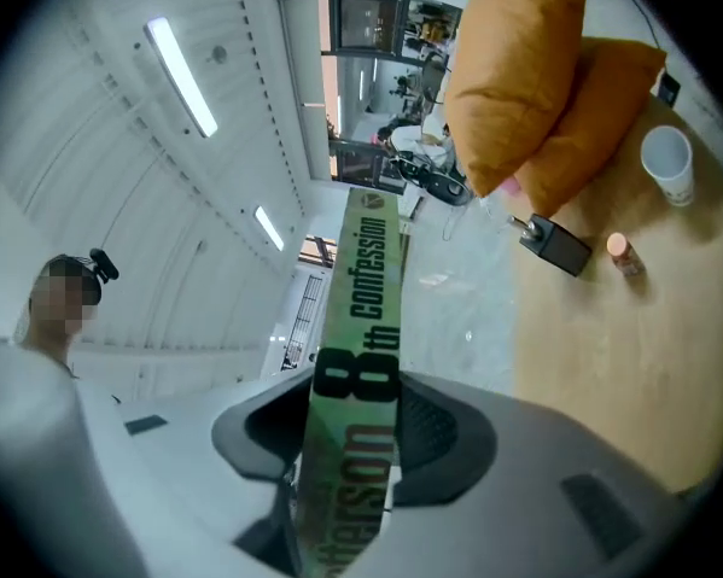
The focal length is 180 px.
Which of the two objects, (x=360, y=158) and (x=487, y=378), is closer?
(x=487, y=378)

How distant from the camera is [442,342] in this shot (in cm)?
139.5

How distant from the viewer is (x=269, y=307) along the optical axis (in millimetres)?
3762

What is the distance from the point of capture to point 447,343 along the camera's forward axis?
1282mm

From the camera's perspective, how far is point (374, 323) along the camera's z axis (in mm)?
103

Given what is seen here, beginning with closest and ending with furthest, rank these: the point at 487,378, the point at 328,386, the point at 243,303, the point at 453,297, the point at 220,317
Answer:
the point at 328,386 → the point at 487,378 → the point at 453,297 → the point at 220,317 → the point at 243,303

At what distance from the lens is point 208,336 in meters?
2.212

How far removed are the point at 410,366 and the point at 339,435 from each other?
2.449 meters

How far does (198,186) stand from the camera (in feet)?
4.960

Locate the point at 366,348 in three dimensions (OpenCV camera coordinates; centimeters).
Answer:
(0.3, 3.3, 9.8)

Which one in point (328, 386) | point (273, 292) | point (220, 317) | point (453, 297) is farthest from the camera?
point (273, 292)

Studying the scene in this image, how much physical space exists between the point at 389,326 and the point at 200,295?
2911 millimetres

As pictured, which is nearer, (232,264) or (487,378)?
(487,378)

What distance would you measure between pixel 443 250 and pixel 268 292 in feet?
11.223

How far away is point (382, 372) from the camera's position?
0.094m

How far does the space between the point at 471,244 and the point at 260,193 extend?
3211 mm

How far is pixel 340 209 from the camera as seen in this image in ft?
13.878

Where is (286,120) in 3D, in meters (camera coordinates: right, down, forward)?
(-1.308, -2.984, 2.351)

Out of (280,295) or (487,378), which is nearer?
(487,378)

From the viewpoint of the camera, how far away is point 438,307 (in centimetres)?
167.4

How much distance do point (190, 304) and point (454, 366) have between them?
2956mm

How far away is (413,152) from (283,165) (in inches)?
107.39

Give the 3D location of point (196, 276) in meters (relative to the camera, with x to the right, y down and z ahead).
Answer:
(-2.155, -0.144, 1.877)
